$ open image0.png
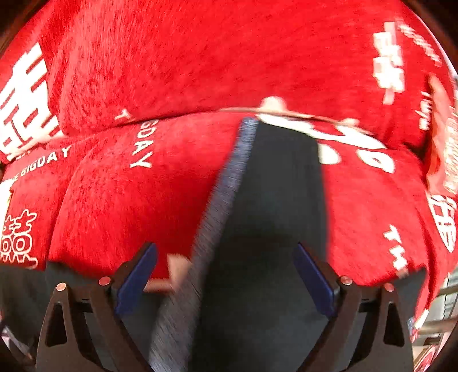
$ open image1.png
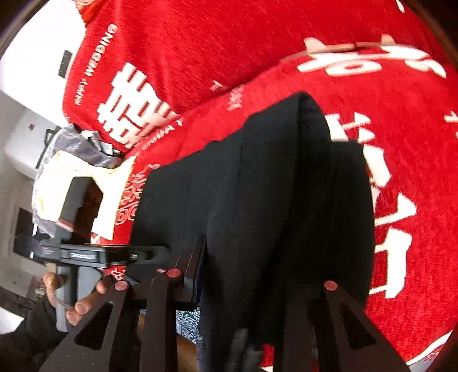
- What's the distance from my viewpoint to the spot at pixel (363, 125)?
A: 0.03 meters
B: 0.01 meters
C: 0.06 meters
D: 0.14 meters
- D
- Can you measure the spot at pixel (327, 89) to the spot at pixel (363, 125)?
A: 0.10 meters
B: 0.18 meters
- A
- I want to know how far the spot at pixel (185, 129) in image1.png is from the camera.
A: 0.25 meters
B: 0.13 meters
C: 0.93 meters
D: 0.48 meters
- D
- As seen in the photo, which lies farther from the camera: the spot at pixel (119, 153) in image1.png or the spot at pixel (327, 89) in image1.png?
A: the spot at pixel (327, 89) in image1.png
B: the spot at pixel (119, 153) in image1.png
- B
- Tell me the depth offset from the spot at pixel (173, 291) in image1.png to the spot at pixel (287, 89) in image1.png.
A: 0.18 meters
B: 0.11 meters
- A
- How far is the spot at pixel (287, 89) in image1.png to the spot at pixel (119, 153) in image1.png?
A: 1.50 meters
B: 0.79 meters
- B
